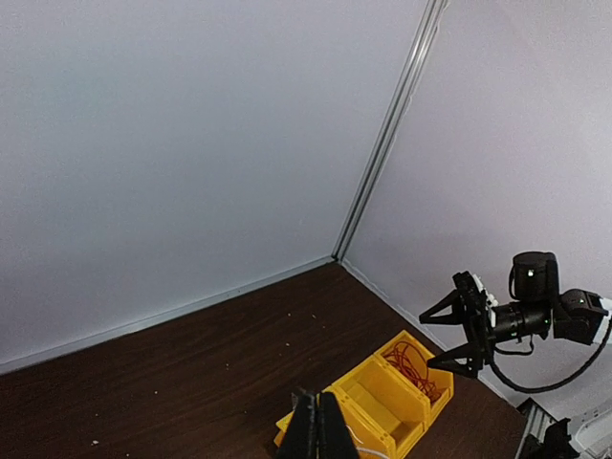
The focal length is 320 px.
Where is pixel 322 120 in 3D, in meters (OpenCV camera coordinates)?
(0.018, -0.243, 0.633)

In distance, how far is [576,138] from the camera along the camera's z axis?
49.8cm

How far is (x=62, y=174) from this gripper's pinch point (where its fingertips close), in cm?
43.6

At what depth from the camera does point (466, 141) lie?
67.4cm

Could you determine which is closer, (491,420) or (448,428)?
(448,428)

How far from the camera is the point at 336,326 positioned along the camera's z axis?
71.9 centimetres

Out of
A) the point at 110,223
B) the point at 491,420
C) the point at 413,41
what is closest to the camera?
the point at 110,223

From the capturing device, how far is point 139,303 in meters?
0.549

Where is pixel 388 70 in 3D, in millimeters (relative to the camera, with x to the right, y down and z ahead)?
(177, -400, 679)

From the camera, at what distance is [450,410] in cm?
58.4

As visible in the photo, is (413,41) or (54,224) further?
(413,41)

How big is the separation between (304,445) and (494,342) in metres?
0.441

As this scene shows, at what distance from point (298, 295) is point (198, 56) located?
1.862 feet

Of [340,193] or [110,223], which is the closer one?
[110,223]

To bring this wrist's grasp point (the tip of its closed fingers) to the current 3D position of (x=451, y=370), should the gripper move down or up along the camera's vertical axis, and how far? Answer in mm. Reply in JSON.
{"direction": "down", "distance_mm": 139}

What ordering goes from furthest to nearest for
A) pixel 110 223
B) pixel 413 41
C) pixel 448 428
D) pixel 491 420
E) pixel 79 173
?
pixel 413 41
pixel 491 420
pixel 448 428
pixel 110 223
pixel 79 173

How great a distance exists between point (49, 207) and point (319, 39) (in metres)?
0.515

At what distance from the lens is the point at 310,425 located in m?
0.072

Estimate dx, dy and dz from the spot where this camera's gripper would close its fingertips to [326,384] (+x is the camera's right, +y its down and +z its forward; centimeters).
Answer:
(2.3, 22.7, 48.5)

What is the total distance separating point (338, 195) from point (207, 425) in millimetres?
612

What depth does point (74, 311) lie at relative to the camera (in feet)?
1.454

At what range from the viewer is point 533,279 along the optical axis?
0.386 m

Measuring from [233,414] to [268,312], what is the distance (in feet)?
0.861

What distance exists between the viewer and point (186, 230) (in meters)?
0.549

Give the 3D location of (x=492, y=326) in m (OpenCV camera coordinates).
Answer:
(0.259, 0.126, 0.406)

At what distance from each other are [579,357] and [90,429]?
1000mm

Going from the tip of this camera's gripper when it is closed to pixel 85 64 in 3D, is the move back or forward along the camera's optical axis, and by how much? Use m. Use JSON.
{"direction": "forward", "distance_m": 0.188}
